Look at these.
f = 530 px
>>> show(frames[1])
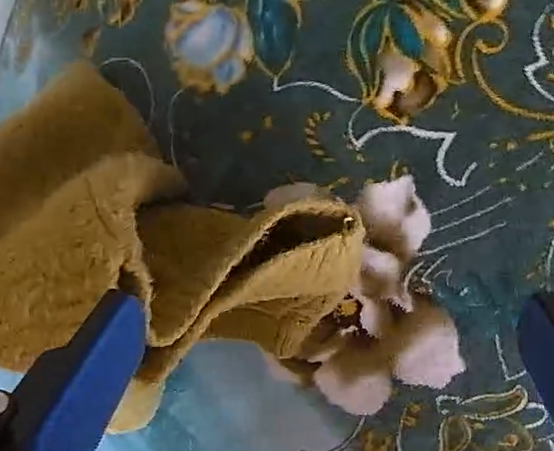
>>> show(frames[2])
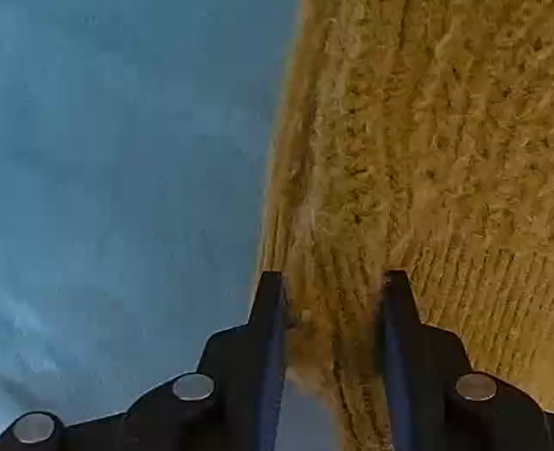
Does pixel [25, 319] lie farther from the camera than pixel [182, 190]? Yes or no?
Yes

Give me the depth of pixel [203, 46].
19.7 centimeters

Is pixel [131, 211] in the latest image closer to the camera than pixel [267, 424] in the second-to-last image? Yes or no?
Yes

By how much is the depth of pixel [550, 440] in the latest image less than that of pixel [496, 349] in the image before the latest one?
20.8 centimeters

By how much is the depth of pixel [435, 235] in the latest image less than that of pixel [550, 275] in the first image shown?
11.5 centimeters

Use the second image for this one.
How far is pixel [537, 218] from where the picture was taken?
13.9 centimeters

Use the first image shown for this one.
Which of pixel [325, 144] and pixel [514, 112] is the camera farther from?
Pixel [325, 144]

